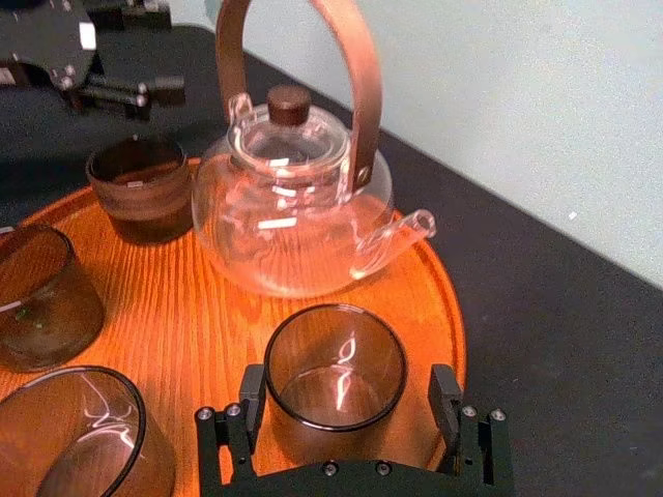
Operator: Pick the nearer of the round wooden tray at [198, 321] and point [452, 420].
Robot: point [452, 420]
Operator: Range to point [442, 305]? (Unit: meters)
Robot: 0.287
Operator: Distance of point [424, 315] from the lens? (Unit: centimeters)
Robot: 28.3
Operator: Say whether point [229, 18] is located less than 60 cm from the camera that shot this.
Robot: yes
